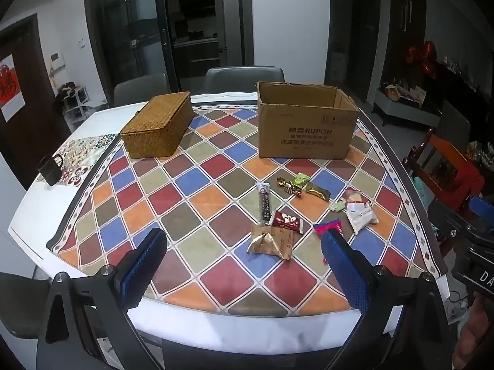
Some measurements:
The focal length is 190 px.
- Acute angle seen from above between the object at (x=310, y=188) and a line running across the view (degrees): 30
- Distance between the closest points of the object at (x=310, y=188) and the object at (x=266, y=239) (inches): 4
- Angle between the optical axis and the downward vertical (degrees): 42
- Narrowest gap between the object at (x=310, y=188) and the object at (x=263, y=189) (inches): 3
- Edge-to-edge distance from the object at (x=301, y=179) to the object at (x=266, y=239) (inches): 4
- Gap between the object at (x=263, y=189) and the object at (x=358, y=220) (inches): 6
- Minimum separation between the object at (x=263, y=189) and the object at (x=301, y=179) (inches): 2
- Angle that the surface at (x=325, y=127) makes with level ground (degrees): 88
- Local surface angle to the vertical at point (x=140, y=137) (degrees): 3
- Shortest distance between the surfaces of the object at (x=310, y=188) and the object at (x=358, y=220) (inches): 2
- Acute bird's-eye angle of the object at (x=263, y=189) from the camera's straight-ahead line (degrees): 0
